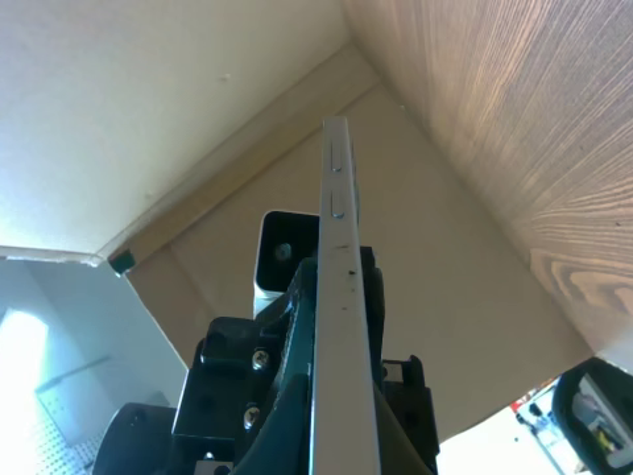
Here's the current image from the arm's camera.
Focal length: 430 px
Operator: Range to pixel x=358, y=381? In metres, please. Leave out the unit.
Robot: 0.066
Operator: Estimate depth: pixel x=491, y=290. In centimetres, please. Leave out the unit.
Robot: 77.0
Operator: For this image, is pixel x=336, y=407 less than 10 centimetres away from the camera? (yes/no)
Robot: yes
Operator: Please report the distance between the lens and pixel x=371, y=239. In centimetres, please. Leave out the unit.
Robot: 83.1
